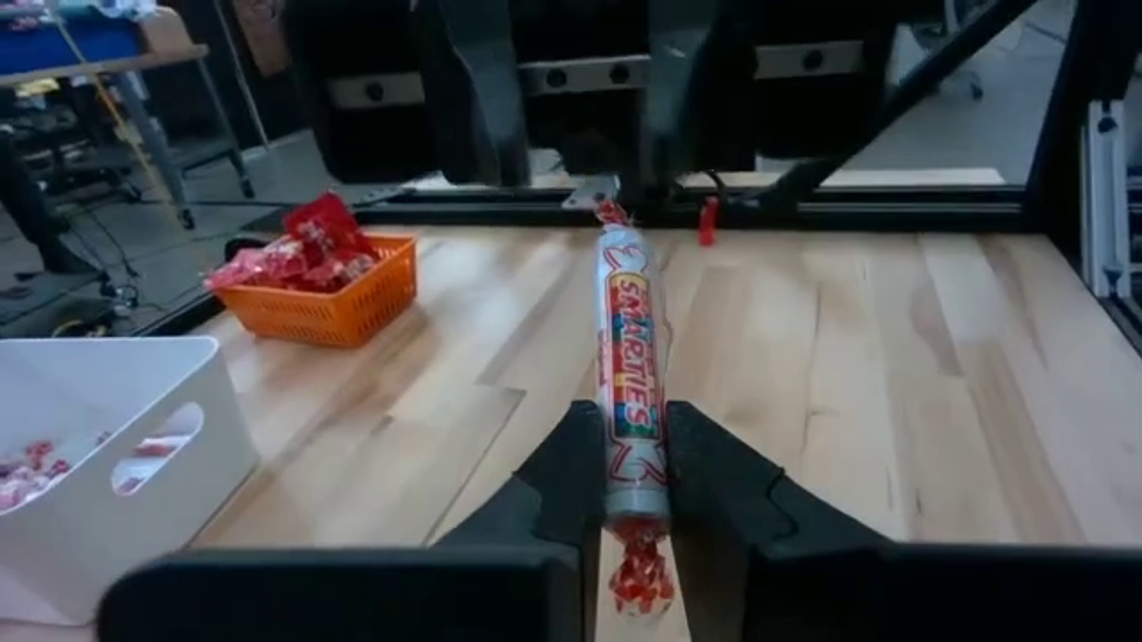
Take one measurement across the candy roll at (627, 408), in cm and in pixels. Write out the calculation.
Physical span ~ 1.1 cm
Endpoints: (602, 410), (664, 407)
Apparent span = sqrt((664 - 602)**2 + (410 - 407)**2) = 62 px
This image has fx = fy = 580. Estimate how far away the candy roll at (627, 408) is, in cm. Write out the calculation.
Depth = focal length * physical span / apparent span = 580 * 1.1 / 62 = 10.3 cm
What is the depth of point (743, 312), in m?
0.44
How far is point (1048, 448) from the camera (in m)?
0.29
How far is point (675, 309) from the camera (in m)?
0.46
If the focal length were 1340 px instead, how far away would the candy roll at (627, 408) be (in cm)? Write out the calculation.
Depth = focal length * physical span / apparent span = 1340 * 1.1 / 62 = 23.8 cm
